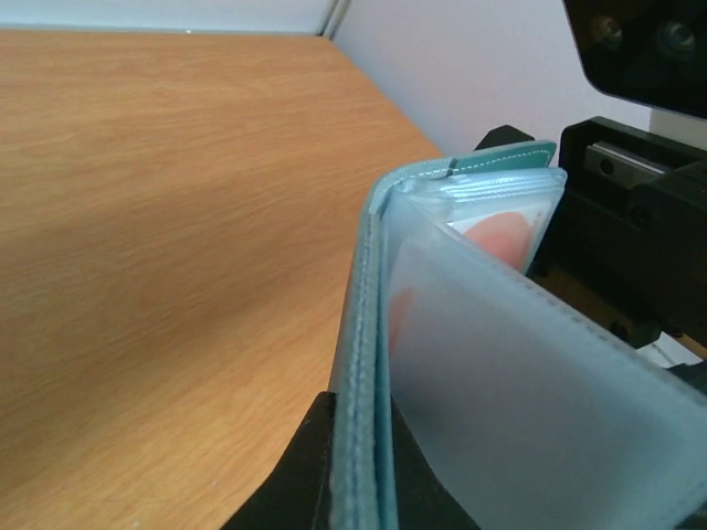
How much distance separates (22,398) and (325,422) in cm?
29.7

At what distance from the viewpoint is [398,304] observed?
10.8 cm

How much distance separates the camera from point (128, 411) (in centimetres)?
30.2

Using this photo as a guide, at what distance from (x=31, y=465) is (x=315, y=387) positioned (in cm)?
20.2

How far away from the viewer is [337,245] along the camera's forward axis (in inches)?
19.55

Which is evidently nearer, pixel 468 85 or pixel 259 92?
pixel 259 92

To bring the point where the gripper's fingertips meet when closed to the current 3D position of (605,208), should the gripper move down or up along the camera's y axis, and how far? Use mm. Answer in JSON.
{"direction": "up", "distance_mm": 52}

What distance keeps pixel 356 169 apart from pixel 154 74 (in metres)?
0.28

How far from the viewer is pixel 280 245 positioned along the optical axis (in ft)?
1.50

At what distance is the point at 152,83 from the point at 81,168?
0.561 ft

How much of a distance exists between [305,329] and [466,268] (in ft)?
1.07

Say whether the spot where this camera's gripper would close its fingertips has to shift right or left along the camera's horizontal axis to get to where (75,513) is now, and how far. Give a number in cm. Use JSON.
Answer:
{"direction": "left", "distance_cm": 16.6}

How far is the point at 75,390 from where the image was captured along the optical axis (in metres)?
0.29

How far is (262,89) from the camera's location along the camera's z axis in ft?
2.01

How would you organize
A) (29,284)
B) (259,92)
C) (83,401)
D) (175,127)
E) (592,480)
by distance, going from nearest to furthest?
(592,480)
(83,401)
(29,284)
(175,127)
(259,92)

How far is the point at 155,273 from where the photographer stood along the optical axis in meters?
0.37

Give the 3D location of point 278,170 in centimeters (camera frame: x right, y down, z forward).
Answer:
(-8.6, -11.1, 52.6)

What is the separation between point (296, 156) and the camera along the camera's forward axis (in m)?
0.56

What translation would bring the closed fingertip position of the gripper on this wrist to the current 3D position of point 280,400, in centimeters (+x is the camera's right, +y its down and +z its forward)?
(-5.9, 8.1, 26.3)

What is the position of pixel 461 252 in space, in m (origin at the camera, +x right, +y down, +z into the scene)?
(0.025, -0.002, 0.097)

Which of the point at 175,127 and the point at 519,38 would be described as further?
the point at 519,38

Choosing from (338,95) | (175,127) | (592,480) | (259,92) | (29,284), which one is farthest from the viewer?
(338,95)

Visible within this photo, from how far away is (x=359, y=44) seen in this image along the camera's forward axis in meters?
0.82

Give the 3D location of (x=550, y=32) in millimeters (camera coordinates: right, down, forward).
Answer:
(289, -330, 617)

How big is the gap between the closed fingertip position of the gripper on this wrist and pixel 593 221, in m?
0.11

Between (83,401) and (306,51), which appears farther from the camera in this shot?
(306,51)

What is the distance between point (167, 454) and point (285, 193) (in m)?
0.30
